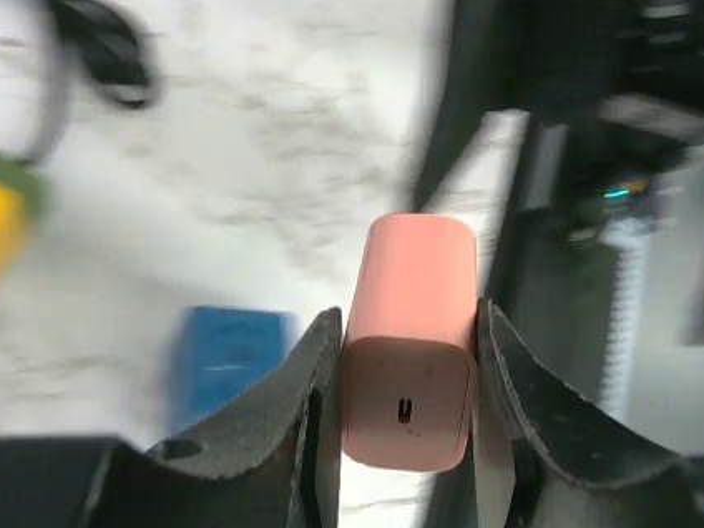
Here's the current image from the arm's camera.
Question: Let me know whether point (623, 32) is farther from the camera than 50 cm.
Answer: No

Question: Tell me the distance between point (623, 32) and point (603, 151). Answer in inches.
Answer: It comes to 14.9 in.

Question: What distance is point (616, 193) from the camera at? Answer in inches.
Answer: Close to 24.6 in.

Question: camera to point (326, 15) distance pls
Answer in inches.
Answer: Approximately 22.0 in.

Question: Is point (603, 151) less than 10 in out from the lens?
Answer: No

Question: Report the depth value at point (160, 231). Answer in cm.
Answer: Somewhere near 45.4 cm.

